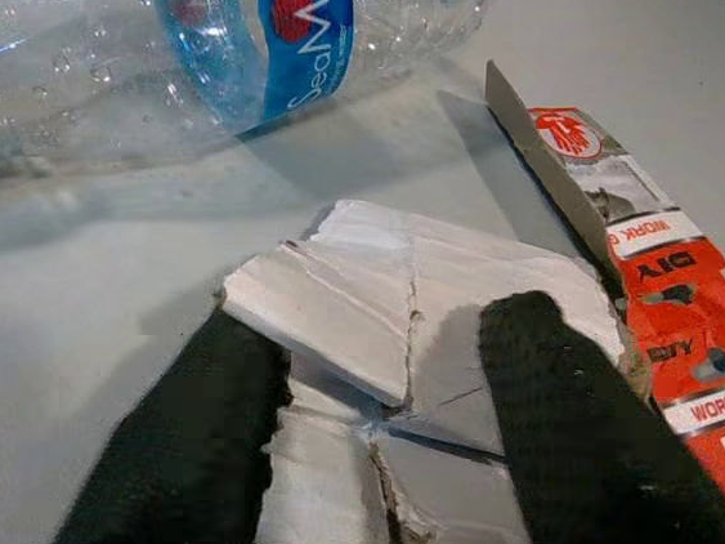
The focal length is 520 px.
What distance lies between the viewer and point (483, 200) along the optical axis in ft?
0.506

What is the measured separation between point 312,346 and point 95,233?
56 mm

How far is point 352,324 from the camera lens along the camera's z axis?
3.49 inches

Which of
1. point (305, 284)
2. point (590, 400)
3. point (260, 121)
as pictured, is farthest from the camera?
point (260, 121)

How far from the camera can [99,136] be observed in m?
0.110

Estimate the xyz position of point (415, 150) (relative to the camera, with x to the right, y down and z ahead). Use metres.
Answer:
(0.016, -0.037, 0.158)

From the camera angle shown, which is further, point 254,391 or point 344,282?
point 344,282

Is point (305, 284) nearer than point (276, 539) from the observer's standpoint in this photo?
No

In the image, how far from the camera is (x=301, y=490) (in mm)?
74

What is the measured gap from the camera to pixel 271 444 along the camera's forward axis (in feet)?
0.245

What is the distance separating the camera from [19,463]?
0.077 meters

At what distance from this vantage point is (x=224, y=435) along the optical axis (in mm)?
63

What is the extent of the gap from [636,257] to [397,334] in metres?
0.090

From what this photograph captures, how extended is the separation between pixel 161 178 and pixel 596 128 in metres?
0.152

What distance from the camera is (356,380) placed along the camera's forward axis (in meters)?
0.082

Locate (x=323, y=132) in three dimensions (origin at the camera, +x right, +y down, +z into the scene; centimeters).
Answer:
(-1.1, -4.0, 14.7)
